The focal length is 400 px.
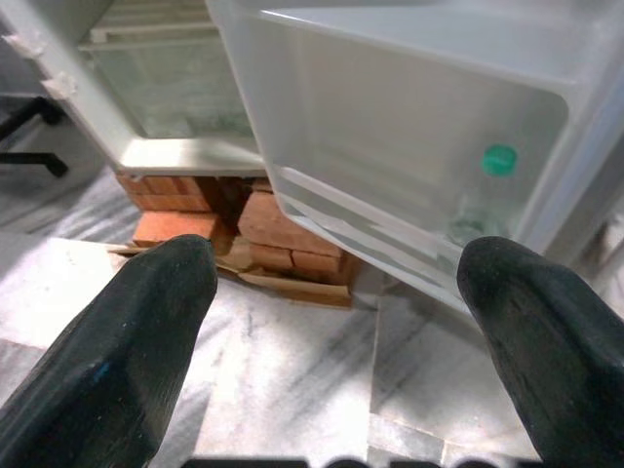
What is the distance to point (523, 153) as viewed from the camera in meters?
0.34

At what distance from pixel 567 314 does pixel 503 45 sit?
267mm

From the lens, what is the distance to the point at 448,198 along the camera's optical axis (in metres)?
0.46

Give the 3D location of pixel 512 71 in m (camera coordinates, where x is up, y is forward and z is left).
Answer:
(0.109, 0.257, -0.132)

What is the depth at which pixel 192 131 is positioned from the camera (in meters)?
0.84

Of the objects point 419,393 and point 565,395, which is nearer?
point 565,395

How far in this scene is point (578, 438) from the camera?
6.2 cm

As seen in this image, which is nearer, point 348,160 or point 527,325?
point 527,325

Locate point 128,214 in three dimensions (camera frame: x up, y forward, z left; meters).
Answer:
(0.063, 1.067, 0.502)

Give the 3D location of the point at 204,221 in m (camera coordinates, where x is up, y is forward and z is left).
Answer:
(0.036, 0.940, 0.259)

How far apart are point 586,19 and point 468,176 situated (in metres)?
0.18

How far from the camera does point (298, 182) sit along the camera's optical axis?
21.23 inches

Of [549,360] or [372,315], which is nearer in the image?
[549,360]

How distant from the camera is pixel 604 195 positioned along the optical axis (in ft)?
1.15

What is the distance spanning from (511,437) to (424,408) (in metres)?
0.15

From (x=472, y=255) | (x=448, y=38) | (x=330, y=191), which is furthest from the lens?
(x=330, y=191)

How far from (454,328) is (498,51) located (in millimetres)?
619

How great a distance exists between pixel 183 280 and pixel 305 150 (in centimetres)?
47.9

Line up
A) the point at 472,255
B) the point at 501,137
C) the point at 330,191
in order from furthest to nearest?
the point at 330,191
the point at 501,137
the point at 472,255

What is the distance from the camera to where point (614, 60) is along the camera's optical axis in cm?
21.3

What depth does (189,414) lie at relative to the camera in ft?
2.52

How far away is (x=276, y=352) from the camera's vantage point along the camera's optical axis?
2.659 ft

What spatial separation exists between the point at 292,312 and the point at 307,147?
422mm
